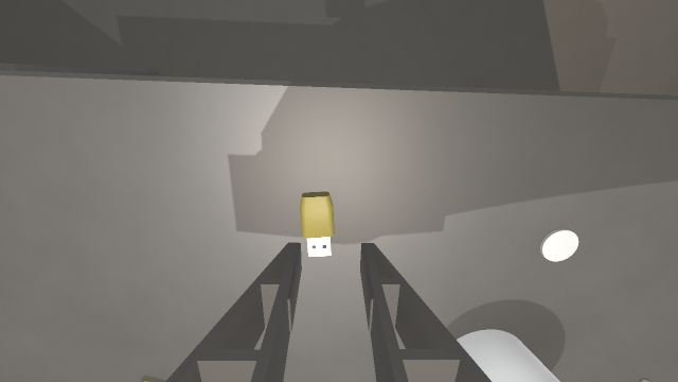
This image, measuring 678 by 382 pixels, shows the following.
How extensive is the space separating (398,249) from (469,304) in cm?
5.8

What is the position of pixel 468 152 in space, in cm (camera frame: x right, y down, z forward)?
(6.2, -1.9, 14.0)

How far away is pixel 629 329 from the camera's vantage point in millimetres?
183

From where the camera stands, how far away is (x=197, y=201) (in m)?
0.14

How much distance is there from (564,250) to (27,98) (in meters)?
0.27

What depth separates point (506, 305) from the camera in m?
0.17

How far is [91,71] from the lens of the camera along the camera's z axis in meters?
0.61

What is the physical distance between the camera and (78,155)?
135mm

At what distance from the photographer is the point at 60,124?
130mm

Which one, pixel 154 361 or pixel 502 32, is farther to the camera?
pixel 502 32

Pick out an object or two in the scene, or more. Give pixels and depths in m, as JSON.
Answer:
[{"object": "coin", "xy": [559, 245], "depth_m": 0.158}, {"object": "plug", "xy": [317, 222], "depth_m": 0.142}]

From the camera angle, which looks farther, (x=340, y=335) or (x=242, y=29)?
(x=242, y=29)

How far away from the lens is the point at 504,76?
879 mm

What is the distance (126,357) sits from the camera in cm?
17.9

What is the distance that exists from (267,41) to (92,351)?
0.83 metres

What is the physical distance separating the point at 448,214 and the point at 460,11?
0.89 m

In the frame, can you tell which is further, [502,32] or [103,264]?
[502,32]

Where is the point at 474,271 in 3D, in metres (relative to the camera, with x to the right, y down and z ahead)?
(0.076, 0.045, 0.164)
